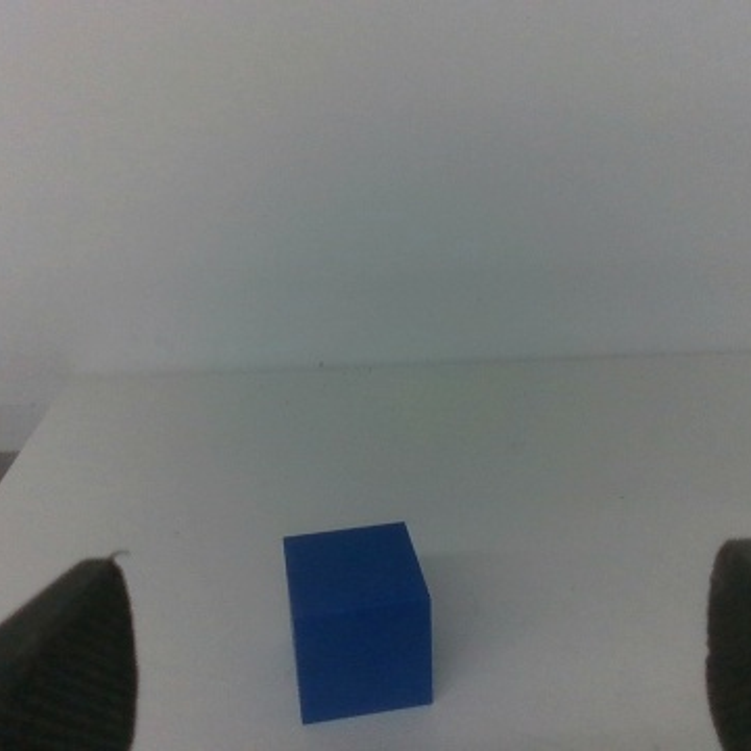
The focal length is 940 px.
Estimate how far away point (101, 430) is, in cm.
56.8
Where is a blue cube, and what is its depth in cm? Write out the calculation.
Location: (359, 603)
Opposite edges: (292, 629), (428, 615)
Apparent size = sqrt((428 - 292)^2 + (629 - 615)^2) = 137 px
Actual size ≈ 4.8 cm
Distance from the camera = focal length * actual size / apparent size = 940 * 4.8 / 137 = 32.9 cm
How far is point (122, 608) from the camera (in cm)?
11.5
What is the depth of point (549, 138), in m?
0.572
